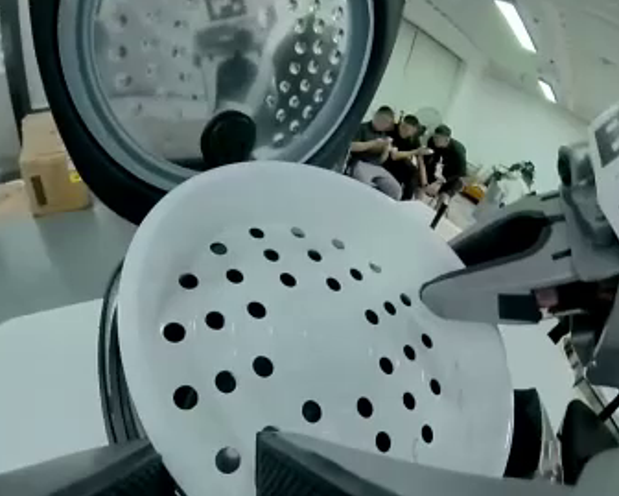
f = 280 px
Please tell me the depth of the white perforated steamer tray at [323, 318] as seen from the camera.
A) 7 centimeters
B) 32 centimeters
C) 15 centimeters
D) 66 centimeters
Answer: C
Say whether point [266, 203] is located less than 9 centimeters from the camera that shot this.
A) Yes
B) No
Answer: B
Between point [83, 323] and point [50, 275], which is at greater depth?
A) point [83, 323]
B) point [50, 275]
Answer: B
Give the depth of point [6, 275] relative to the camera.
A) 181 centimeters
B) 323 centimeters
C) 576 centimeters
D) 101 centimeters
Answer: D
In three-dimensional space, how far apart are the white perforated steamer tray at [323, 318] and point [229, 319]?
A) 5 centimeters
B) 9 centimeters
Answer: A
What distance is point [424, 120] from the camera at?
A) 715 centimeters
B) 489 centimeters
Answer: B
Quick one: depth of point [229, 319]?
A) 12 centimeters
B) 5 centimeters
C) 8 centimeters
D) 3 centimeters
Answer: A
